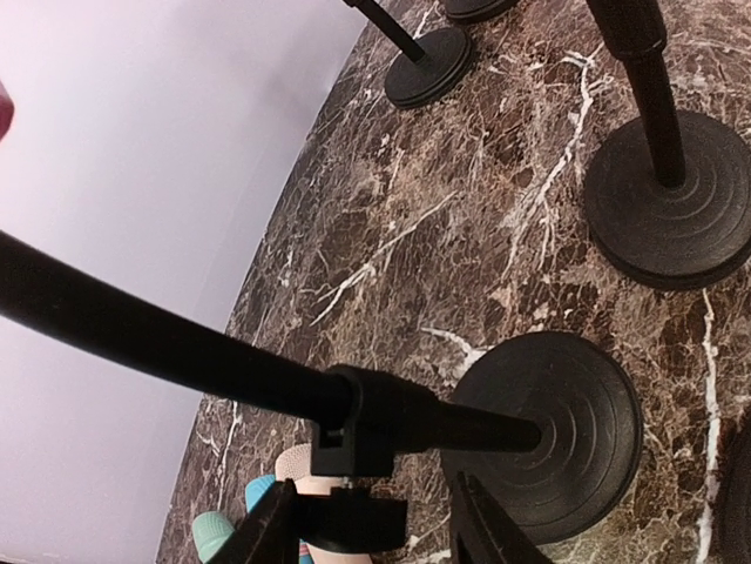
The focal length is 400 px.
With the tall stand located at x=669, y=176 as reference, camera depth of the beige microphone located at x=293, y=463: farther.
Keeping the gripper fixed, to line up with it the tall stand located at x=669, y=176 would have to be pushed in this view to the left.
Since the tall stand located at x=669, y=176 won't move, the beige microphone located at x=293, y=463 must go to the right in the image to meet it.
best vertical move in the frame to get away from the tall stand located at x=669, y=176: down
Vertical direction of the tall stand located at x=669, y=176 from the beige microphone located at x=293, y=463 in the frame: up
